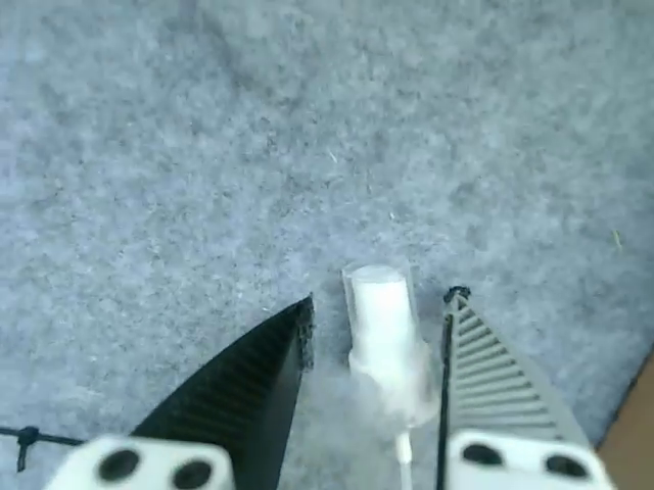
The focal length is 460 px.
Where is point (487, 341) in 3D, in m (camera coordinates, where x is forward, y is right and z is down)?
(0.107, 0.037, 0.022)

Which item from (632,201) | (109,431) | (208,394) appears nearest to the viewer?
(208,394)

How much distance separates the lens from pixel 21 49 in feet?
0.38

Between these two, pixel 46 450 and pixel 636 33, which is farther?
pixel 46 450

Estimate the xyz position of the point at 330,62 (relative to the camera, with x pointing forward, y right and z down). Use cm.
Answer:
(11.4, 0.1, -4.5)

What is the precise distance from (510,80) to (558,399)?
7.4 cm

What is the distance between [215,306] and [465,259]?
0.07 m

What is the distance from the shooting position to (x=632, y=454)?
0.13m

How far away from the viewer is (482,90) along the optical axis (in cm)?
11.5

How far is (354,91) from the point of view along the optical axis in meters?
0.12

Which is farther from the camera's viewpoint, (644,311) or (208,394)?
(644,311)

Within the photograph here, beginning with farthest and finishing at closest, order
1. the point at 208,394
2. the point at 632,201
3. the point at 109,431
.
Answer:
the point at 109,431 > the point at 632,201 > the point at 208,394

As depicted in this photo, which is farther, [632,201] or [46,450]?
[46,450]

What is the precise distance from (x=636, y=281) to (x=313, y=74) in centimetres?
10.2

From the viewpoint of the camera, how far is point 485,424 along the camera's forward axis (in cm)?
8.3

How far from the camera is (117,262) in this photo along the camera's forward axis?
13.0 centimetres

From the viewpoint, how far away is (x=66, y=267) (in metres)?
0.13

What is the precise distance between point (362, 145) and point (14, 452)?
0.483 feet

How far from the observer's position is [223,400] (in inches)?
3.71

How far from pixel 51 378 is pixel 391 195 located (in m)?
0.12

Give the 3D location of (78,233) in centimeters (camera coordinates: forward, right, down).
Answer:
(12.9, -6.9, -0.3)

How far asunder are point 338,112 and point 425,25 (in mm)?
29

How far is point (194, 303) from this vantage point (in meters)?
0.13
